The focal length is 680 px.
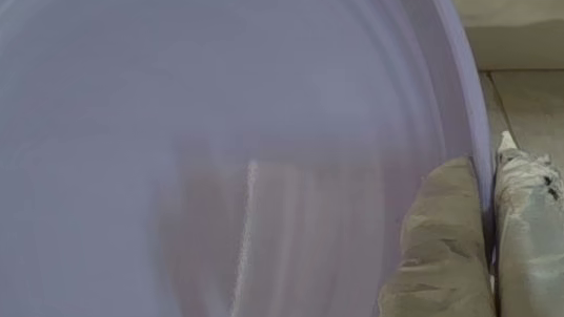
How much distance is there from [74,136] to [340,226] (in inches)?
3.15

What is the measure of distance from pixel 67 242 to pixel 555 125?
22.61 inches

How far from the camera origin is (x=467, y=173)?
120mm

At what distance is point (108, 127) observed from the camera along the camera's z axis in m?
0.195

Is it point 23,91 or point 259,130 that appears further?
point 23,91

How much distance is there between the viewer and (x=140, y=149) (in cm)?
19.1

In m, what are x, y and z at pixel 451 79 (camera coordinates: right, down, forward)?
(0.033, -0.016, 0.131)

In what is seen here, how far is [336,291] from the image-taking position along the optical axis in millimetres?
162

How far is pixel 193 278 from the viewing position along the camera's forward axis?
18.3 cm

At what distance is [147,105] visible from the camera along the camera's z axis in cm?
19.0

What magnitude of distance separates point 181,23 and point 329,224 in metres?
0.064

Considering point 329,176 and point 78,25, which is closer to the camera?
point 329,176

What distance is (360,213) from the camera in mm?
160

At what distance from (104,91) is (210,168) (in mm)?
37

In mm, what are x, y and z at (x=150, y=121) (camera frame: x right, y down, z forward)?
(-33, -9, 190)

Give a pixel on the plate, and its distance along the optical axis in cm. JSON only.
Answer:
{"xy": [102, 195], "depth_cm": 19.6}

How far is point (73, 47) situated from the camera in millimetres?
198

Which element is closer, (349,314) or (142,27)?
(349,314)
